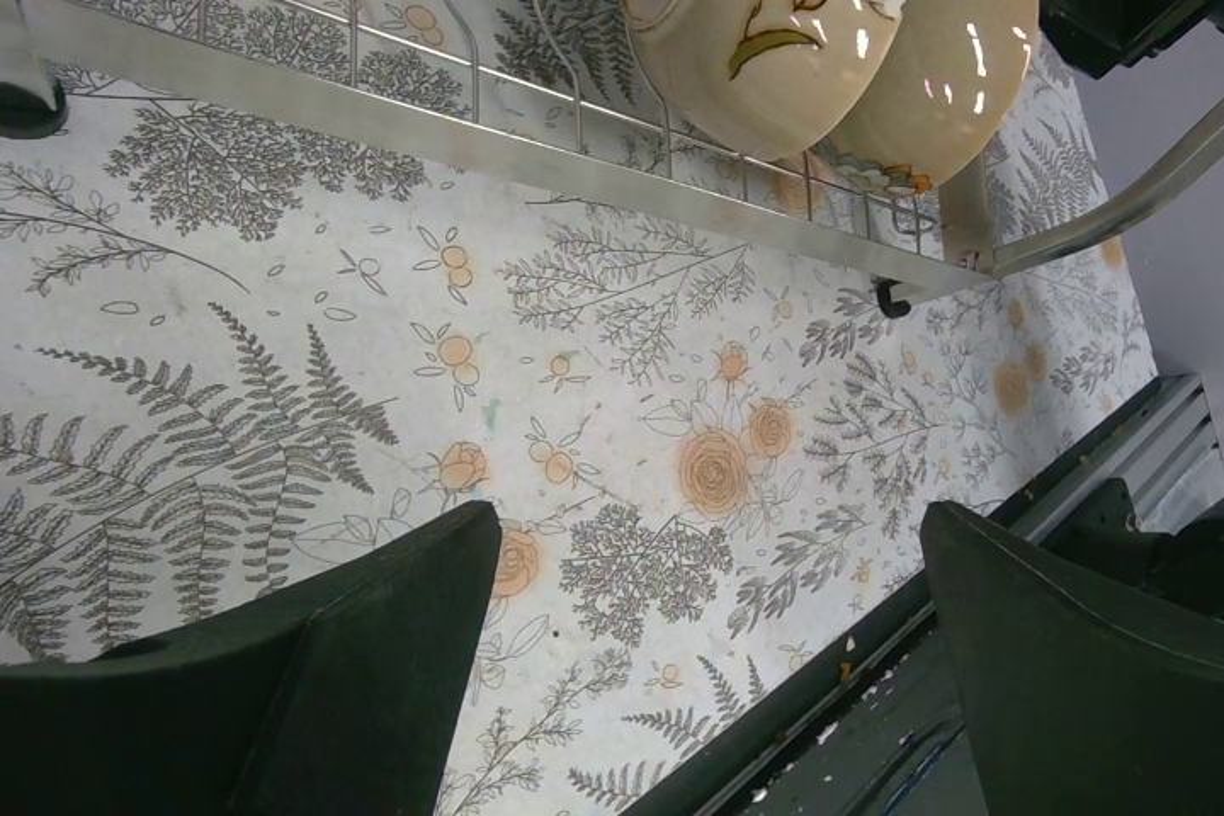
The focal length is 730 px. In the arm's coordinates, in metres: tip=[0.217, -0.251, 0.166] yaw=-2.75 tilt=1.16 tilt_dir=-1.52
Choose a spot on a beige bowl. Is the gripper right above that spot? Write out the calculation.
Beige bowl: at (764, 67)
Spot straight below the gripper: (463, 524)
Offset right in the image ≈ 0.052 m
Offset up in the image ≈ 0.147 m
Image right, in the arm's axes = (cos(yaw), sin(yaw)) = (cos(-2.75), sin(-2.75)) = (-0.924, -0.382)
Image up, in the arm's axes = (-sin(yaw), cos(yaw)) = (0.382, -0.924)
Move = offset right · image right + offset up · image up = 0.052 · (-0.924, -0.382) + 0.147 · (0.382, -0.924) = (0.008, -0.156) m
Target = tip + move = (0.217, -0.251) + (0.008, -0.156) = (0.225, -0.407) m
Length of the move = √(0.008² + (-0.156)²) = 0.156 m
Lined up (within 0.02 m)? 0.156 ≥ 0.02, so no
